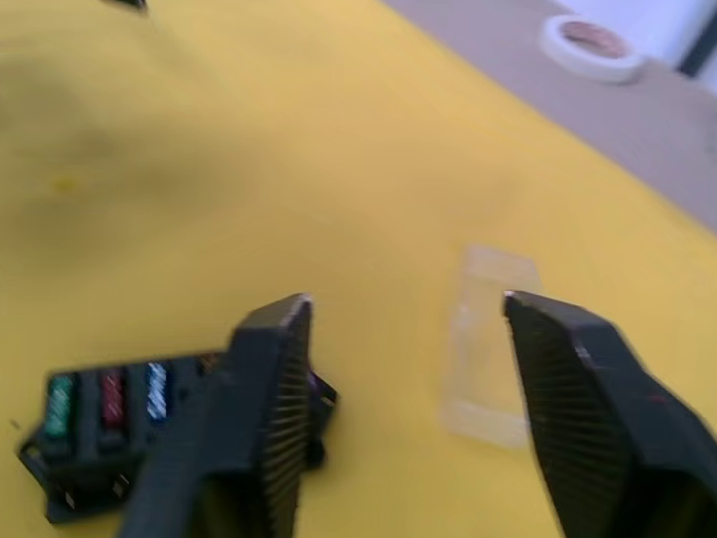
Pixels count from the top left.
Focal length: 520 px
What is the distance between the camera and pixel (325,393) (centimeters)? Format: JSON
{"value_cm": 20.6}
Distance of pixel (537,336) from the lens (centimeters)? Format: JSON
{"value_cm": 8.4}
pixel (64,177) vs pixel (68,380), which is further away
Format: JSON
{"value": "pixel (64,177)"}
